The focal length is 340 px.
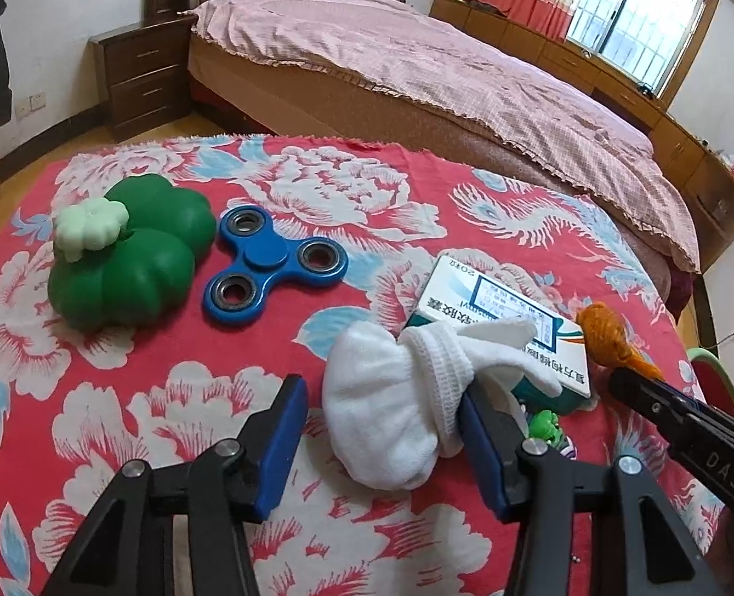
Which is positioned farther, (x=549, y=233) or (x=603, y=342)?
(x=549, y=233)

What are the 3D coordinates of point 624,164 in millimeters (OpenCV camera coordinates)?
(621, -328, 593)

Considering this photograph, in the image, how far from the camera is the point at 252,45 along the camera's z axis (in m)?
0.842

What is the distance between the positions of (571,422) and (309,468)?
5.04 inches

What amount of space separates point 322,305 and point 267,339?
0.100 ft

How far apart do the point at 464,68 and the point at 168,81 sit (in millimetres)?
1225

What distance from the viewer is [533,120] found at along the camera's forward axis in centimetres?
61.0

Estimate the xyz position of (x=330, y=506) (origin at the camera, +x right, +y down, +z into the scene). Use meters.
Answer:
(-0.014, 0.074, 0.103)

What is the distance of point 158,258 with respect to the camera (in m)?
0.121

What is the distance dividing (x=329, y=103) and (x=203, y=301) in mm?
826

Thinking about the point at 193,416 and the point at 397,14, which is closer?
the point at 193,416

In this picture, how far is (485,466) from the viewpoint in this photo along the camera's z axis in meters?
0.079

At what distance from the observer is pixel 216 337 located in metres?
0.133

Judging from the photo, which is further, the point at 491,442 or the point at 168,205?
the point at 168,205

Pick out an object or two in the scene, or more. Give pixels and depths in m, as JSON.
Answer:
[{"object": "green squishy toy", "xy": [122, 258], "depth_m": 0.113}, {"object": "blue fidget spinner", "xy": [270, 269], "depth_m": 0.151}, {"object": "white knotted cloth wad", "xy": [396, 400], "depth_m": 0.102}, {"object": "red floral tablecloth", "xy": [166, 384], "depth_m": 0.115}]

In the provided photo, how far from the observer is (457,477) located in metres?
0.117

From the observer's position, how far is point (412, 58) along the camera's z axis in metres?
0.739

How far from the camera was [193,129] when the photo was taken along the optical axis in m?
1.203
